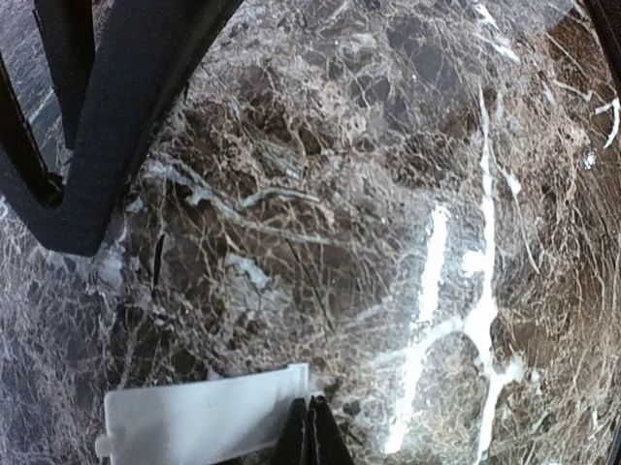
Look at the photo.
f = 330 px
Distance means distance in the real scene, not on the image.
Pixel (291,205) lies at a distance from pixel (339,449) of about 0.075 m.
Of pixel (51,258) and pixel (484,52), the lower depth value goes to pixel (51,258).
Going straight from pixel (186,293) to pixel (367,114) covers 0.091 m.
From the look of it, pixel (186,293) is 0.103 m from the camera.
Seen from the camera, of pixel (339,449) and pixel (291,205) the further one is pixel (291,205).
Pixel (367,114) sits 0.119 m from the camera.
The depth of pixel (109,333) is 0.099 m.
